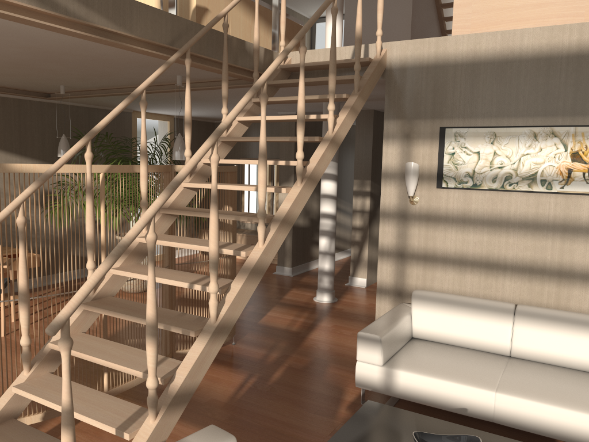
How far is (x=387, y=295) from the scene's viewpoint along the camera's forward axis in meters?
4.45

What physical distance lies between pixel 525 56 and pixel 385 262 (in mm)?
1944

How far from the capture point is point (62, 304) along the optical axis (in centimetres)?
584

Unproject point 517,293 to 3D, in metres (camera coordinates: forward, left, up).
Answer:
(3.92, -1.71, -0.55)

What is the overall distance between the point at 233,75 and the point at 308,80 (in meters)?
0.65

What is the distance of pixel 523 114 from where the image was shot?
379cm

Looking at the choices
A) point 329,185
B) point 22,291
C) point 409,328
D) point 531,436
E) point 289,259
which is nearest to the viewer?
point 22,291

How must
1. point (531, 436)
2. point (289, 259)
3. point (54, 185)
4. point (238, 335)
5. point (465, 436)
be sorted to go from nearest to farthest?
point (465, 436), point (531, 436), point (238, 335), point (54, 185), point (289, 259)

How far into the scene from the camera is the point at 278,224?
300cm

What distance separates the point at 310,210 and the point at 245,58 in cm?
388

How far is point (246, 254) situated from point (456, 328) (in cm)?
176

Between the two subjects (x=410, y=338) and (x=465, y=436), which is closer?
(x=465, y=436)

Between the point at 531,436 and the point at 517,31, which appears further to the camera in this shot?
the point at 517,31

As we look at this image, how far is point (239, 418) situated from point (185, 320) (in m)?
1.05

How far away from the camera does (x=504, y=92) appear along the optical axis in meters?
3.84

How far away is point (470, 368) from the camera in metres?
3.28

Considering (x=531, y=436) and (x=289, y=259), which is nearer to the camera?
(x=531, y=436)

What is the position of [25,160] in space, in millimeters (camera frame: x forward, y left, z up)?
(6345, 3352, 748)

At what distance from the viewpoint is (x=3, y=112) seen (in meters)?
6.06

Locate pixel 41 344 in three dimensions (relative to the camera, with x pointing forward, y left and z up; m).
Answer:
(4.60, 2.28, -1.11)

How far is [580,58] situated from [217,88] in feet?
10.4

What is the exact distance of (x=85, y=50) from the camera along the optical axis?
3.83 metres

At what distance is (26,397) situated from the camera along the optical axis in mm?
2703
